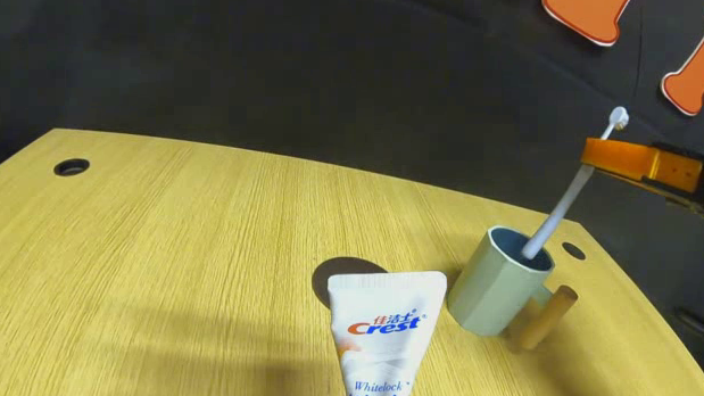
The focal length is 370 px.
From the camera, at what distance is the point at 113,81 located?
1.646 ft

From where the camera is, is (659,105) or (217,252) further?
(659,105)

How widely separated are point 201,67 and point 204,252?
1.188 feet

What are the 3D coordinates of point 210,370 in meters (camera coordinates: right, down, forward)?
(-0.102, 0.131, 0.213)

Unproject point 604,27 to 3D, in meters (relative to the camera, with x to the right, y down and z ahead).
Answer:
(0.401, -0.346, 0.435)

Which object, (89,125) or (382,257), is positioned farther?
(89,125)

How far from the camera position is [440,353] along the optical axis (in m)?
0.28

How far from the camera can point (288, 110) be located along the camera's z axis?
57.7 cm

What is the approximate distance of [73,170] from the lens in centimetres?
39.5

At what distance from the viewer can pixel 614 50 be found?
0.46 metres

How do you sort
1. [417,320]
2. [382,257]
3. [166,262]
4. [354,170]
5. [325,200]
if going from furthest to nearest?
[354,170]
[325,200]
[382,257]
[166,262]
[417,320]

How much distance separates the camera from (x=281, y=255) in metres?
0.35

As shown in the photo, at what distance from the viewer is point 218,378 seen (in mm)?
209

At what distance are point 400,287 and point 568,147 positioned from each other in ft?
2.02

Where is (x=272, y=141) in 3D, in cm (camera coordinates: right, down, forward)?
(-13.6, -11.2, 60.8)

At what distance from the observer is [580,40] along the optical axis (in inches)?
18.24

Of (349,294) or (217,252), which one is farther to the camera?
(217,252)

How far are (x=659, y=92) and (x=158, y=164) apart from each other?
0.87m

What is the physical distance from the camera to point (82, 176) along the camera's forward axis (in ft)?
1.27

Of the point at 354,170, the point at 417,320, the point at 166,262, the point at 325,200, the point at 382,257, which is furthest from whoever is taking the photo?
the point at 354,170

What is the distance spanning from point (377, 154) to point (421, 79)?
16.6 centimetres

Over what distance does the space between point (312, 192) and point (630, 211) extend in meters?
0.68
